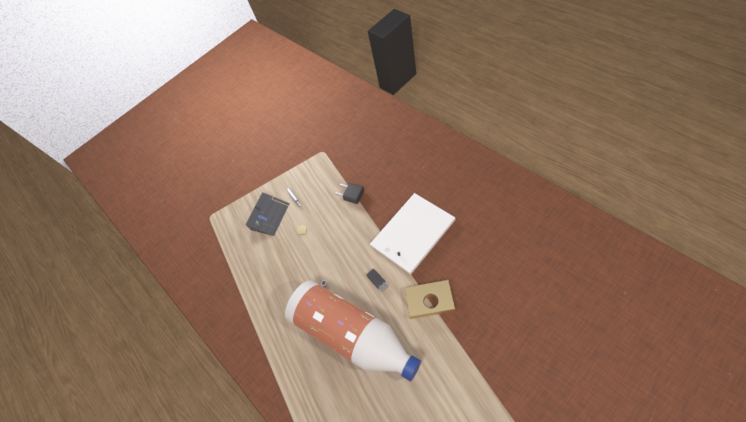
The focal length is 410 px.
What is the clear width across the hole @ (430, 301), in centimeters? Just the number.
2.2
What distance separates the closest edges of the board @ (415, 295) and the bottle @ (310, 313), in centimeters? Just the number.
3.4
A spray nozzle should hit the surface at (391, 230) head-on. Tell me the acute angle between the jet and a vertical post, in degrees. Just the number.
0
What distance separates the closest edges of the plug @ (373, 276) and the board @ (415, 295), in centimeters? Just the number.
2.6
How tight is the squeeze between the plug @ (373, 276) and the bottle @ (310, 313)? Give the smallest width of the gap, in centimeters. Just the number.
4.8
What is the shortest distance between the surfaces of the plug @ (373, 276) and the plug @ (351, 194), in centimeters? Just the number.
12.8
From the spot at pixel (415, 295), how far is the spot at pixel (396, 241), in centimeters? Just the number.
9.8
